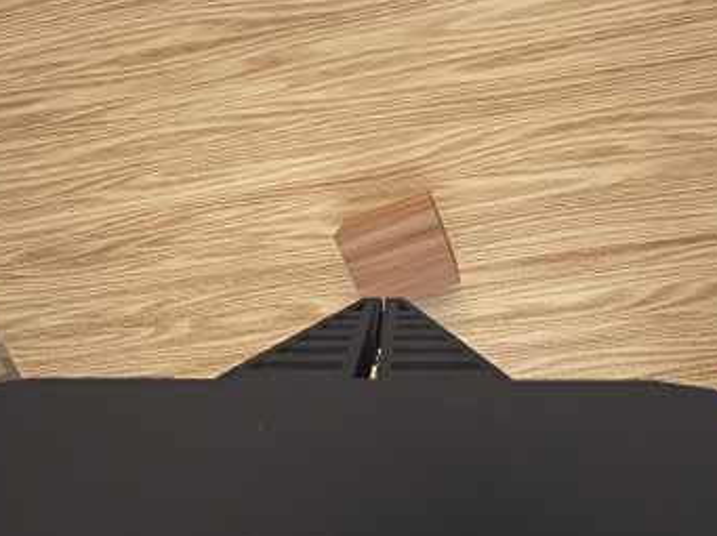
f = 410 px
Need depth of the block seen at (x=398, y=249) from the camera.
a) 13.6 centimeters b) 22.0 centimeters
b
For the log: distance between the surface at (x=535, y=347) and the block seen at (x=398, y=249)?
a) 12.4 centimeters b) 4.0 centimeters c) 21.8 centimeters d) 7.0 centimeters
a
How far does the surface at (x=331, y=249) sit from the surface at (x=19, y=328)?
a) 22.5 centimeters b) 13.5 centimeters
a
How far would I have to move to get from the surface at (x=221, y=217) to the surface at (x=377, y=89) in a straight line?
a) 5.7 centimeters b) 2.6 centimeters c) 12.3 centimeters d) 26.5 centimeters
c
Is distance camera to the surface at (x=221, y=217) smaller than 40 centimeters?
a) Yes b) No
a
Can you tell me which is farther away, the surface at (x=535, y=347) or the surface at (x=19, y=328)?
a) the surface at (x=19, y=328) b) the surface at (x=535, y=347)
a
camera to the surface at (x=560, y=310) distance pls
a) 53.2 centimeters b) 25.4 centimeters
b
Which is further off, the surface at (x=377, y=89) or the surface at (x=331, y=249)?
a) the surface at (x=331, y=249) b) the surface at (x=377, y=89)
a
